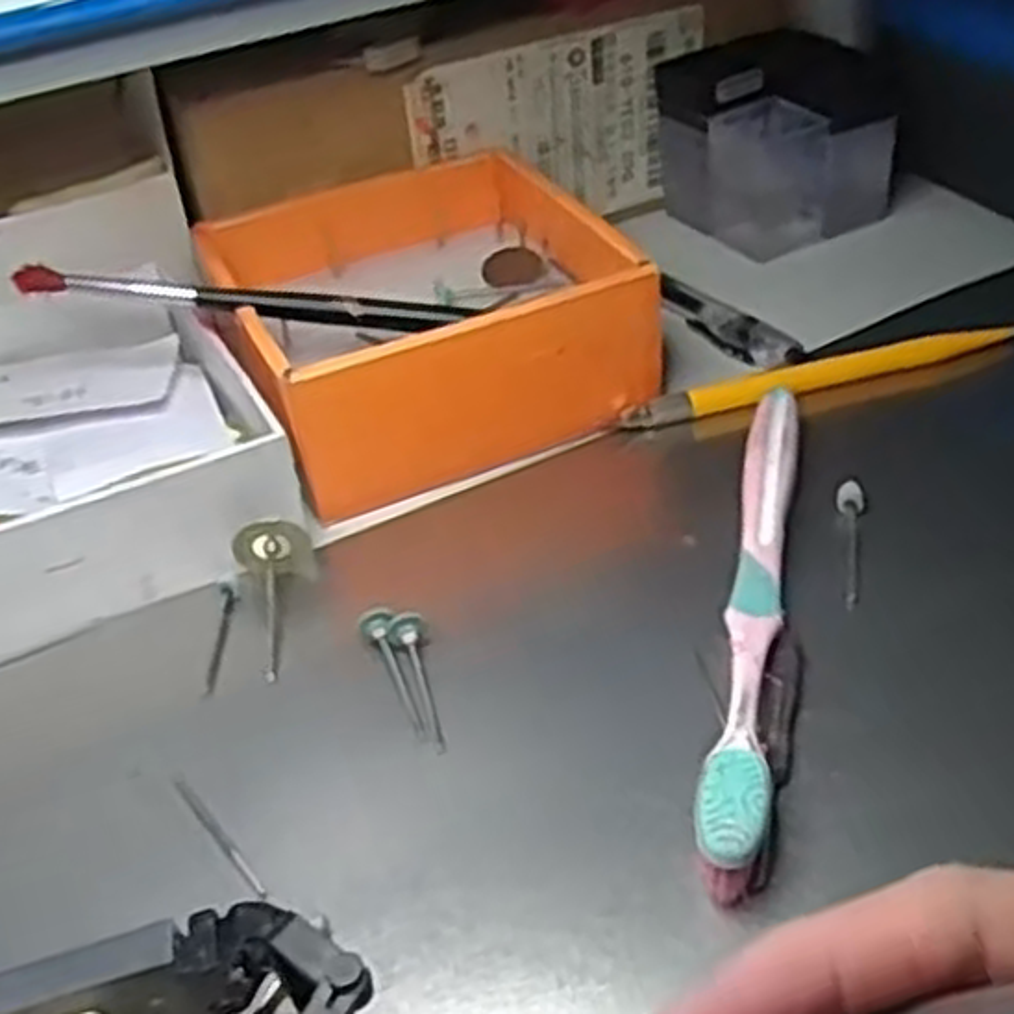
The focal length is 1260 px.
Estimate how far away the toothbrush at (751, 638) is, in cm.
31.7
